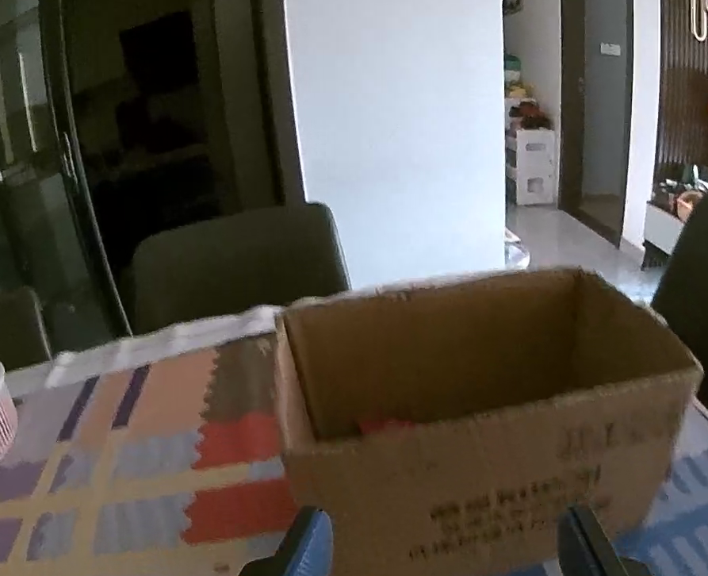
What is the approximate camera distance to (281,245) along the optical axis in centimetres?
81.3

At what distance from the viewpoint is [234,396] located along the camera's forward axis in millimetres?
523

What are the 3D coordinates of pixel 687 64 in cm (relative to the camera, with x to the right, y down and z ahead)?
(160.0, -127.6, 190.8)

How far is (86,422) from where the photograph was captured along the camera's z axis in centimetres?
52.5

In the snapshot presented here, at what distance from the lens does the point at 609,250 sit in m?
2.660

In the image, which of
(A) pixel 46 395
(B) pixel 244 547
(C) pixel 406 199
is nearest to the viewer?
(B) pixel 244 547

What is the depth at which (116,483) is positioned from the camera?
1.377 feet

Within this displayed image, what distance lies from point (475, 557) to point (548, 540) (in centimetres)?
5.1

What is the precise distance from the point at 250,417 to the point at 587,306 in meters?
0.339

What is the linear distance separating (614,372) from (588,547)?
0.903 feet

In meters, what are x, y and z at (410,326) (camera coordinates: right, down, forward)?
(0.040, 0.028, 0.349)

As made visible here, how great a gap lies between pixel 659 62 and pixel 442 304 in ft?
8.101

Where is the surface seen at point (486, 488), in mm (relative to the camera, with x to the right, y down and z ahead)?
(67, 103, 229)

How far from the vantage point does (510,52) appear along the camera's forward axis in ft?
12.597

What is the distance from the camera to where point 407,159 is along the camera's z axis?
4.595 ft

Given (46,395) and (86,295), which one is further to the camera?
(86,295)

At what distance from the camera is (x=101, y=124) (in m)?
1.656

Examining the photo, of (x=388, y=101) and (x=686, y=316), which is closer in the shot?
(x=686, y=316)

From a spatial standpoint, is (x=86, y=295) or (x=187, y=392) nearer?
(x=187, y=392)

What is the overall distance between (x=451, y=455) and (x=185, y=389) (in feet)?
1.374

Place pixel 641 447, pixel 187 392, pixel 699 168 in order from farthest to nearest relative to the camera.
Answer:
pixel 699 168 > pixel 187 392 > pixel 641 447

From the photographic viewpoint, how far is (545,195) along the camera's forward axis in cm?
351.9

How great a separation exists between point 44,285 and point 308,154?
1.101 m
